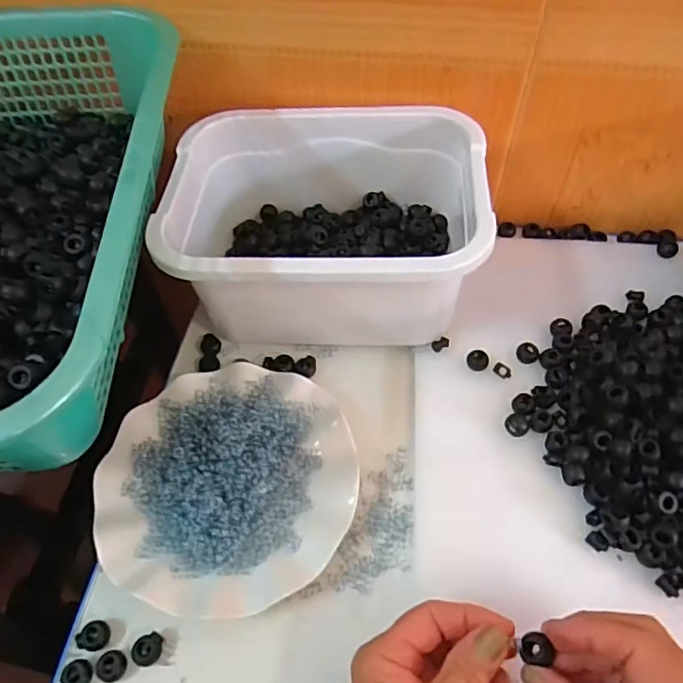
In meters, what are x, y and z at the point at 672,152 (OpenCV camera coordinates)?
(0.293, -0.168, 0.504)

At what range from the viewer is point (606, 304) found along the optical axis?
503 millimetres

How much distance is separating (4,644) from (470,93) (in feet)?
2.014

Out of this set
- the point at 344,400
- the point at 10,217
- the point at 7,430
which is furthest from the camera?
the point at 344,400

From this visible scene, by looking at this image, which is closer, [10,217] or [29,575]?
[10,217]

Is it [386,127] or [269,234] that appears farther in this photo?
[269,234]

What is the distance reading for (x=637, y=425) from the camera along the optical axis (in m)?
0.402

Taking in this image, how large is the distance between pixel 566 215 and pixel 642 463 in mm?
271

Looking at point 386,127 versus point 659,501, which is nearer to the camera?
point 659,501

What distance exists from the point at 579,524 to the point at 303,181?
374 mm

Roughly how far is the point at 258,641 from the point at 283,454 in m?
0.124

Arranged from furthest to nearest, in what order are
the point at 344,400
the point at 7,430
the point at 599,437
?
1. the point at 344,400
2. the point at 599,437
3. the point at 7,430

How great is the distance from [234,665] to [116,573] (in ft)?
0.315

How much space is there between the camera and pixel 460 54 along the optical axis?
18.00 inches

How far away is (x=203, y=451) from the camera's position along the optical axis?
1.341 ft

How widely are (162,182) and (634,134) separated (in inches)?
15.69

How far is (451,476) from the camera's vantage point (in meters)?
0.422

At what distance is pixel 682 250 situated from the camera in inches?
21.71

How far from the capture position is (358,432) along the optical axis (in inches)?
17.97

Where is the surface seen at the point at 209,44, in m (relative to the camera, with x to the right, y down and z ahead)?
(-0.115, -0.260, 0.498)

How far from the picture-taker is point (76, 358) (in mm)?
259

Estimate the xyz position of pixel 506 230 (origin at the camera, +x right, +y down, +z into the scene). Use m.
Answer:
(0.168, -0.113, 0.581)

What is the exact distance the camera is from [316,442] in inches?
16.96
